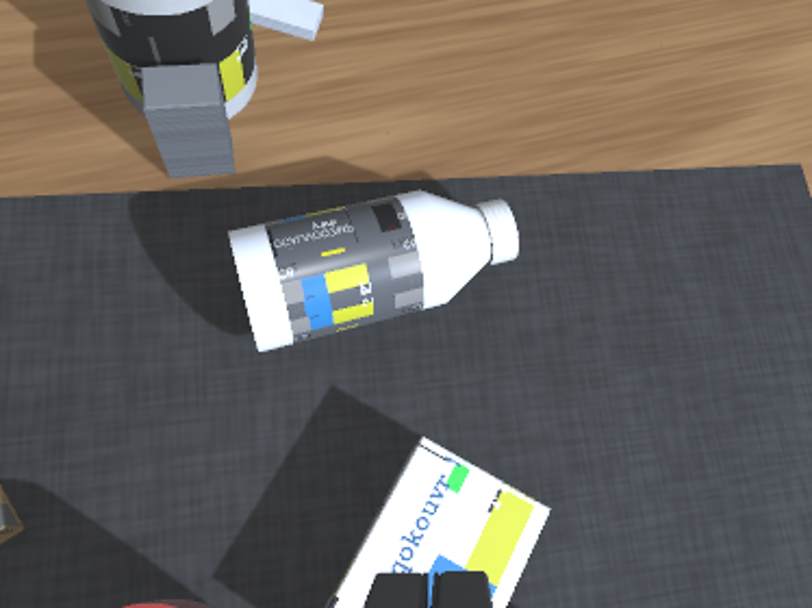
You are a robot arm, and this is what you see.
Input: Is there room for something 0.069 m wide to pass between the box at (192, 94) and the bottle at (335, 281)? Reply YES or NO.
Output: NO
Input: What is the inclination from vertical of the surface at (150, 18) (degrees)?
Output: 0°
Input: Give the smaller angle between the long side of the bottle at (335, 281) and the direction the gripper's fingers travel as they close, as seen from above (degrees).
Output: 18°
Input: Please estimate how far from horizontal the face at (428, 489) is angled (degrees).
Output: 0°
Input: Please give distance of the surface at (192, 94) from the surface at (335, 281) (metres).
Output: 0.100 m
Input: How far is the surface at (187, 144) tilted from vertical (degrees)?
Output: 0°
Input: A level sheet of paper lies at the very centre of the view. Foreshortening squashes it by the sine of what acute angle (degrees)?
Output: 71°
